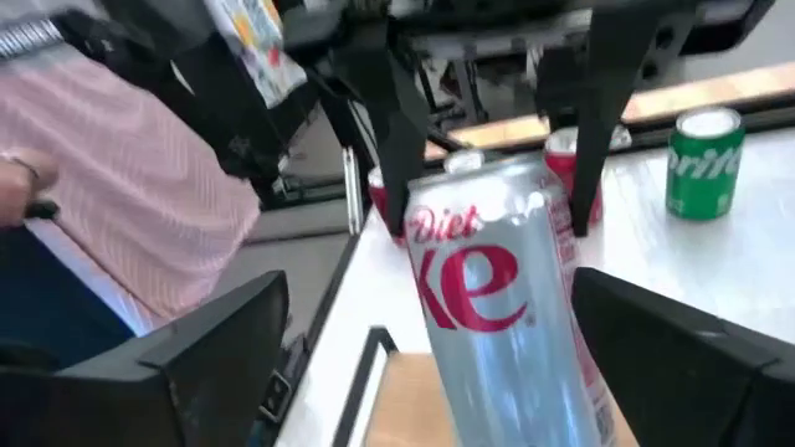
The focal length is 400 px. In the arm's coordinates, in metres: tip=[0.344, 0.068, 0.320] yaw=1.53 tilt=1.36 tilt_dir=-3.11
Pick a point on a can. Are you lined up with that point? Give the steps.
Can: at (503, 298)
Spot straight below the gripper: (485, 412)
Error right in the image ≈ 0.017 m
Error up in the image ≈ 0.018 m
Image right, in the arm's axes = (cos(yaw), sin(yaw)) = (cos(1.53), sin(1.53)) = (0.041, 0.999)
Image up, in the arm's axes = (-sin(yaw), cos(yaw)) = (-0.999, 0.041)
Move = error right * image right + error up * image up = 0.017 * (0.041, 0.999) + 0.018 * (-0.999, 0.041) = (-0.017, 0.018) m
Goal = tip + move = (0.344, 0.068) + (-0.017, 0.018) = (0.327, 0.086) m
Length of the move = sqrt((-0.017)^2 + 0.018^2) = 0.025 m
Lined up (within 0.02 m)? 0.025 >= 0.02, so no
